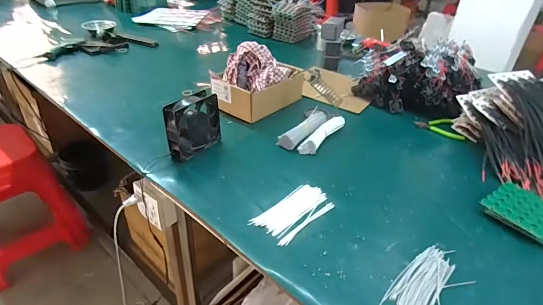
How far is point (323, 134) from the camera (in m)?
0.808
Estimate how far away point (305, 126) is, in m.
0.815
